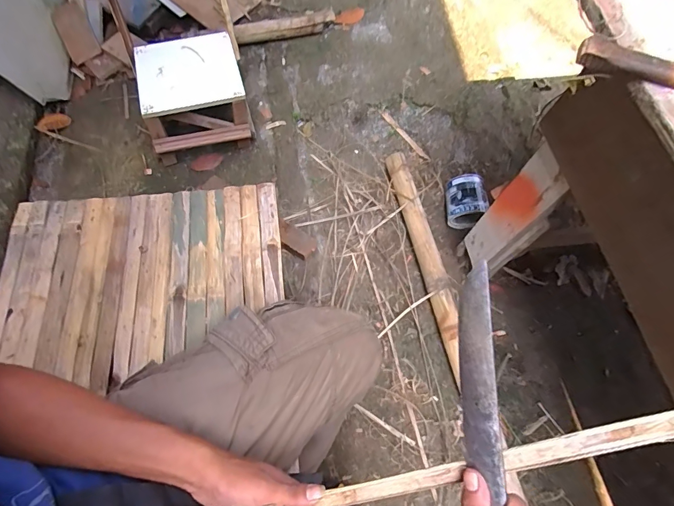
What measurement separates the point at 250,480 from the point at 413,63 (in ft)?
4.898

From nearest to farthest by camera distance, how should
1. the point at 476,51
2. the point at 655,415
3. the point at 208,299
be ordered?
the point at 655,415 → the point at 208,299 → the point at 476,51

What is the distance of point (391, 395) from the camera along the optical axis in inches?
38.62

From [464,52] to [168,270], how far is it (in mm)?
1415

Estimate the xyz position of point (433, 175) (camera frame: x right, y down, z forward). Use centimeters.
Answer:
(30.1, -24.8, 128.0)

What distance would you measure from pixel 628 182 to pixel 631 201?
2.8 cm

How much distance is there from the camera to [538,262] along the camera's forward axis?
1173 mm

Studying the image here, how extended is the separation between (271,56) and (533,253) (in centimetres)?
111.7

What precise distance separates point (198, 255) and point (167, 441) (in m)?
0.319

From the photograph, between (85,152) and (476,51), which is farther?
(476,51)

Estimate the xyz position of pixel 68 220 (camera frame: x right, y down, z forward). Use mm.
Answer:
(-466, -57, 620)

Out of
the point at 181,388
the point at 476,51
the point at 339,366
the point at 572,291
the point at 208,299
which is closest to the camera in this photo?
the point at 181,388

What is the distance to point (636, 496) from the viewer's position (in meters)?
0.996

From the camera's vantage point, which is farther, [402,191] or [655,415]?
[402,191]

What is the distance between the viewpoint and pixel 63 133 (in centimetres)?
122.4

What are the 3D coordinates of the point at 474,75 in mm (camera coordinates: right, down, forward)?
(491, -643, 1462)

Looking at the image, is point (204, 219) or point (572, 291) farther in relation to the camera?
point (572, 291)

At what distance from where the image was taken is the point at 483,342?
0.366 meters

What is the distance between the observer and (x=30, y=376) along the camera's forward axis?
34.2 cm

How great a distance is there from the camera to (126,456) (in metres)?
0.360

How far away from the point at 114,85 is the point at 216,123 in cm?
51.0

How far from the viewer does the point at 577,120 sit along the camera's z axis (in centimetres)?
62.0

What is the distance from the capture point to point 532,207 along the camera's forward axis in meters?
0.789
